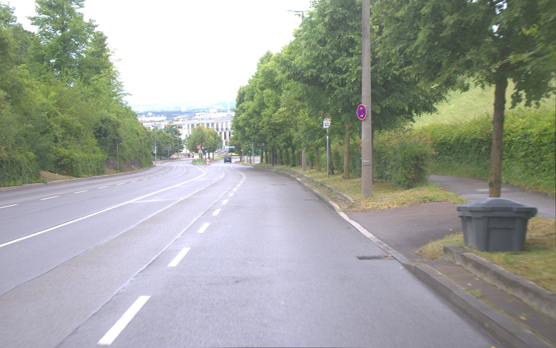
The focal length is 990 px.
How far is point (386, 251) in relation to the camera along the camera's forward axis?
1622cm

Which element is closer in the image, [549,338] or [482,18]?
[549,338]

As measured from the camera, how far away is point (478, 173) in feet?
118

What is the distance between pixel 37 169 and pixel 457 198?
28833 millimetres

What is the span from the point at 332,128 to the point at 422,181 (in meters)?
22.4

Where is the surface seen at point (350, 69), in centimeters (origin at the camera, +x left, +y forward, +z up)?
(-242, 3209, 324)

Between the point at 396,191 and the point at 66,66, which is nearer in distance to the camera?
the point at 396,191

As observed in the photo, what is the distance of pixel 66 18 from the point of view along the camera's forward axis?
7605 cm

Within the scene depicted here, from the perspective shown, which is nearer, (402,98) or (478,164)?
(402,98)

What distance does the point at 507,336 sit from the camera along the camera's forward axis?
26.6 feet

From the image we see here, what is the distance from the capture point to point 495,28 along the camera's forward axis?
1418 cm

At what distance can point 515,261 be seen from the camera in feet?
37.2

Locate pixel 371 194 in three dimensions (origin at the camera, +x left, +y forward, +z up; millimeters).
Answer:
(-2959, 30833, -737)

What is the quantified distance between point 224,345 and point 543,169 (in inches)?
831

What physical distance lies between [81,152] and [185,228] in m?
41.8

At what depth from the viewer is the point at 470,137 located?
37.7 metres

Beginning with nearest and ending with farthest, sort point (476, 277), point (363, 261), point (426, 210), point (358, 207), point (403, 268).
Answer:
point (476, 277) < point (403, 268) < point (363, 261) < point (426, 210) < point (358, 207)

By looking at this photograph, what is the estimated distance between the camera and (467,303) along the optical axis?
9883 millimetres

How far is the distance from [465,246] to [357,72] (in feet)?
57.8

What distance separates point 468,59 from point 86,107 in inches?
2168

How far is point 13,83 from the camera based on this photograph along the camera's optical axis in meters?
55.2

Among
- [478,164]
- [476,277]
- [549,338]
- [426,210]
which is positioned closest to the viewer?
[549,338]

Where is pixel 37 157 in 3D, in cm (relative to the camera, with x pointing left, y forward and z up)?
(1194, 4967, 66)
